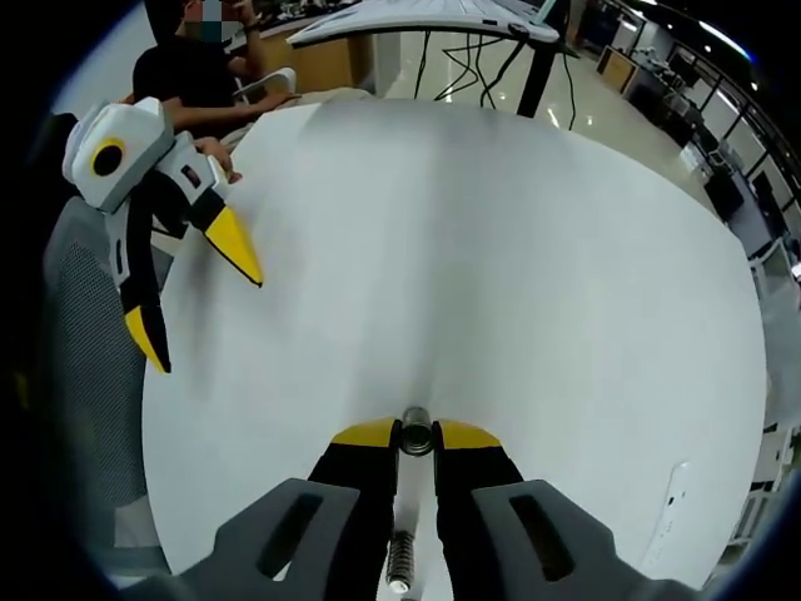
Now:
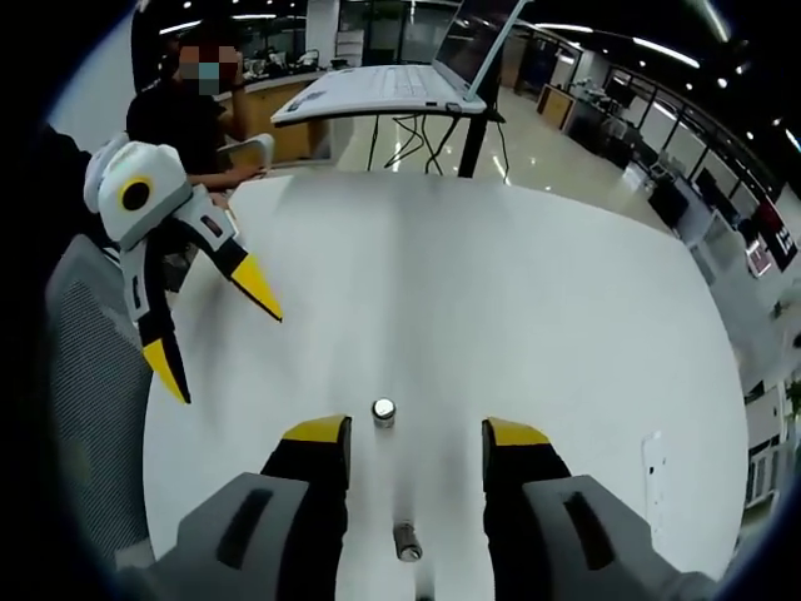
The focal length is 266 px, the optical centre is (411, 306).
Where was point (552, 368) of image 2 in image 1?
[608, 373]
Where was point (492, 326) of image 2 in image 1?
[549, 307]
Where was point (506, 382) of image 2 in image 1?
[554, 384]
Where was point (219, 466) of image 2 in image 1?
[210, 442]
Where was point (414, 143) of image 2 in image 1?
[467, 78]
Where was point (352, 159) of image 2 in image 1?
[397, 93]
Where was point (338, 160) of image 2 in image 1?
[383, 97]
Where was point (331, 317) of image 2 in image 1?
[345, 274]
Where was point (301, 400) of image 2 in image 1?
[299, 379]
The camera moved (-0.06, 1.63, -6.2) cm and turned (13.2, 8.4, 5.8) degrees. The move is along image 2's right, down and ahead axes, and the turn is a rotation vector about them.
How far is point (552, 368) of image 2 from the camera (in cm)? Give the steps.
Match in image 1: (608, 373)
Lens distortion: too large to triangulate
Estimated depth ≈ 24.0 cm
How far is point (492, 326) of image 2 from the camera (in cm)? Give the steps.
Match in image 1: (549, 307)
Lens distortion: too large to triangulate
Estimated depth ≈ 26.0 cm
